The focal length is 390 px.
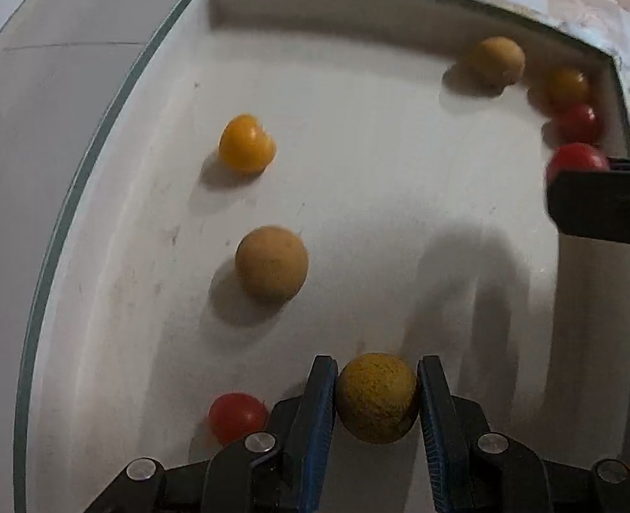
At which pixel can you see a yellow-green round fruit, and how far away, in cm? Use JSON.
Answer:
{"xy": [376, 406], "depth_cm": 10.2}

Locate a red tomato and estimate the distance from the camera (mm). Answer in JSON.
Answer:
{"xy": [237, 415], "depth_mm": 116}

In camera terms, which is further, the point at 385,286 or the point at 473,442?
the point at 385,286

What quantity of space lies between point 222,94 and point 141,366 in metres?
0.123

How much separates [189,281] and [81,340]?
5.5 cm

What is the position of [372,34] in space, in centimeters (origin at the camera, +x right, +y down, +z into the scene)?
(2.5, -11.3, 17.6)

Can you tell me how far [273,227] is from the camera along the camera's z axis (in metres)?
0.130

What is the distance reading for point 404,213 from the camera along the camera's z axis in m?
0.149

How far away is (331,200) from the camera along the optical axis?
0.152 meters

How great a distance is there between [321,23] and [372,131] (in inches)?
2.86

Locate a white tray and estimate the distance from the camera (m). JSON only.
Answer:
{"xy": [374, 8], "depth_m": 0.164}

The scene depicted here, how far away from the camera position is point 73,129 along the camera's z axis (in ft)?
2.829

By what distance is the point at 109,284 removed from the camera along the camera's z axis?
0.487 feet

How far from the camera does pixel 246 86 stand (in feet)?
0.562

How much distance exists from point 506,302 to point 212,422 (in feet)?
0.379

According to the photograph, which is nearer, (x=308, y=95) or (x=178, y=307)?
(x=178, y=307)

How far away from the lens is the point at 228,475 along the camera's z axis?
0.068m

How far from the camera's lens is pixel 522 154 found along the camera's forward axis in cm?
15.6

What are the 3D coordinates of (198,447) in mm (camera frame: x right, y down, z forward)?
(-45, 69, 129)

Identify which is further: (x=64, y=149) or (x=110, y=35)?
(x=110, y=35)
